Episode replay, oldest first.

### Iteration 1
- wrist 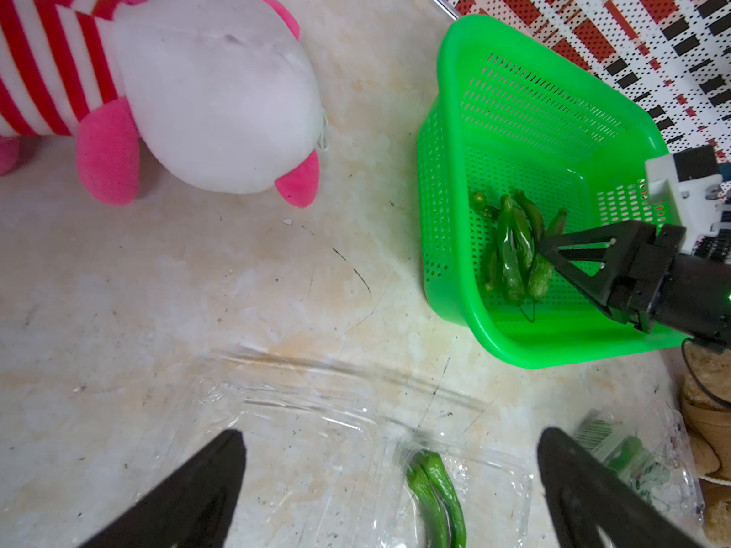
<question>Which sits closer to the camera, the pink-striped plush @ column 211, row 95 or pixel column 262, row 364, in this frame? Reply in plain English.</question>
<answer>The pink-striped plush @ column 211, row 95 is nearer.</answer>
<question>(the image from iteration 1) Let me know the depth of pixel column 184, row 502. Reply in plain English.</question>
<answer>Around 7.4 centimeters.</answer>
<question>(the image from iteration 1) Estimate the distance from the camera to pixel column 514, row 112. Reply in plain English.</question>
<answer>Maybe 32.2 centimeters.</answer>

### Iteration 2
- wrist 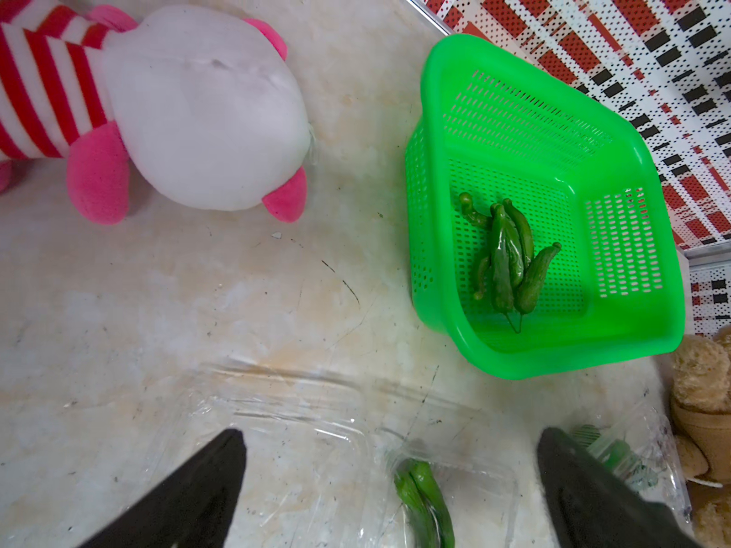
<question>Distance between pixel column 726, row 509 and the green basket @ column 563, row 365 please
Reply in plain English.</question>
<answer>Just about 45.3 centimeters.</answer>
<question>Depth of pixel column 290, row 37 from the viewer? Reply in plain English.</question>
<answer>Its depth is about 29.3 centimeters.</answer>

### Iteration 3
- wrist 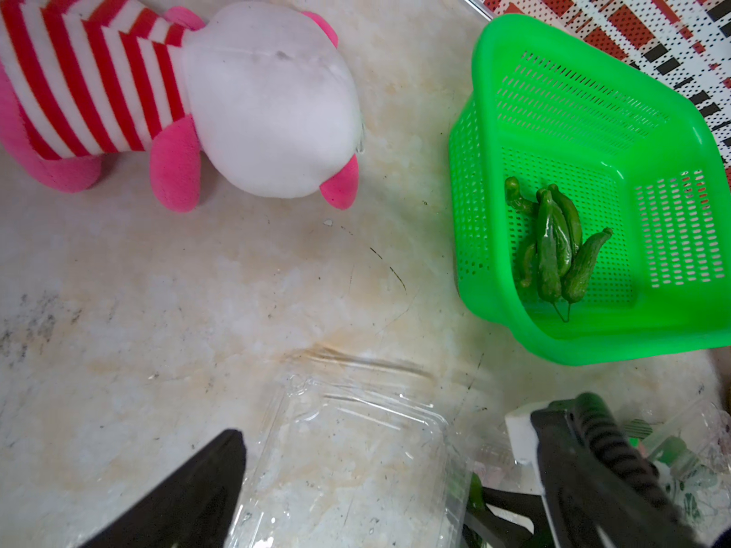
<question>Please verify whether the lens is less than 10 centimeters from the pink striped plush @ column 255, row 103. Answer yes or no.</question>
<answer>No</answer>
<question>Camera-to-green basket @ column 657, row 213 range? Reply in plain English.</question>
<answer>Roughly 38.6 centimeters from the viewpoint.</answer>
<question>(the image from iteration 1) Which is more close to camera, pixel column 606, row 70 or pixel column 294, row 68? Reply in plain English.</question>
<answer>Pixel column 294, row 68 is closer to the camera.</answer>
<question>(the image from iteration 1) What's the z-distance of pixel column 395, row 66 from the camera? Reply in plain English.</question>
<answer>It's 32.1 centimeters away.</answer>
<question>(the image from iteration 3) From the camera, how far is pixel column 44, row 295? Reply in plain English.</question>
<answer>It's about 19.6 centimeters away.</answer>
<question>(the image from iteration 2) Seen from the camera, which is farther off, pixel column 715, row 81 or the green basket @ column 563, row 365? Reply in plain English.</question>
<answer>Pixel column 715, row 81 is further away.</answer>
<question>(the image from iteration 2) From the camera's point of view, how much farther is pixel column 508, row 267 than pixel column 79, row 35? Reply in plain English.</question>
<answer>It's 16.3 centimeters deeper.</answer>
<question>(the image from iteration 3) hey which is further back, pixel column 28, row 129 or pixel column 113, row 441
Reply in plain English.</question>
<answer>It's pixel column 113, row 441.</answer>
